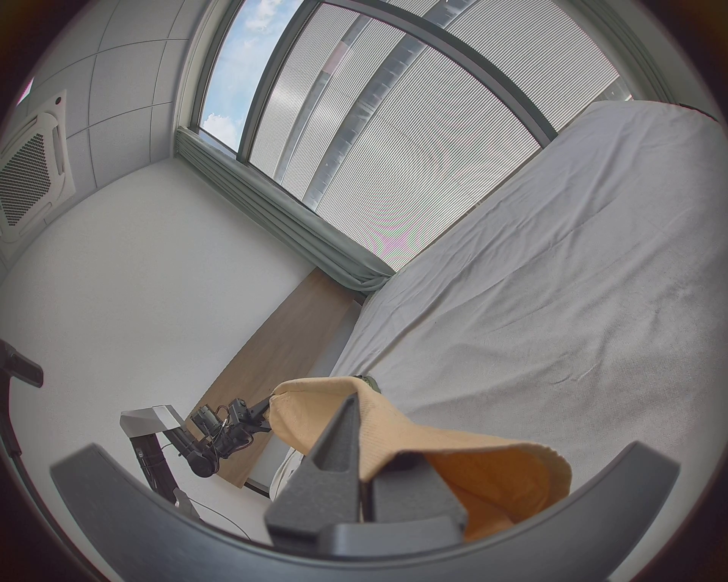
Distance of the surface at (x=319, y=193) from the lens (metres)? approximately 1.331 m
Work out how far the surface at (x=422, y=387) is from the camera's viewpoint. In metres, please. approximately 0.447 m
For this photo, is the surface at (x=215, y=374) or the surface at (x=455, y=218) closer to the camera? the surface at (x=215, y=374)
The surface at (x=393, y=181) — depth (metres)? approximately 1.124 m
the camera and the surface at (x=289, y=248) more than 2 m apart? no
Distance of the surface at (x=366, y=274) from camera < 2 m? yes
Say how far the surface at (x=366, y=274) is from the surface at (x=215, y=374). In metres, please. approximately 1.164 m
